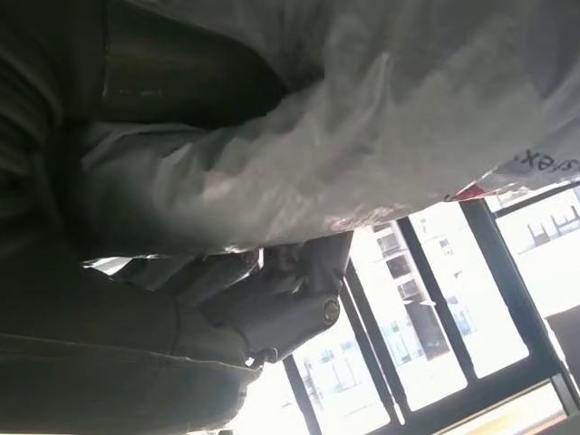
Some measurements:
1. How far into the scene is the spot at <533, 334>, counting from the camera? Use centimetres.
In camera coordinates, the spot at <533, 334> has a depth of 240.2cm.
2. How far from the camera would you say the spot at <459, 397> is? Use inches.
The spot at <459, 397> lies at roughly 92.3in from the camera.
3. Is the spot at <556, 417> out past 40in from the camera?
yes
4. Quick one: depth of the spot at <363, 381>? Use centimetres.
The distance between the lens and the spot at <363, 381> is 238.2cm.
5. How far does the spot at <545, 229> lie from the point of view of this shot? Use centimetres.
Measured from the camera, the spot at <545, 229> is 260.2cm away.
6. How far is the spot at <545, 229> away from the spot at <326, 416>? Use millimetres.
The 3D distance between the spot at <545, 229> and the spot at <326, 416> comes to 1913mm.
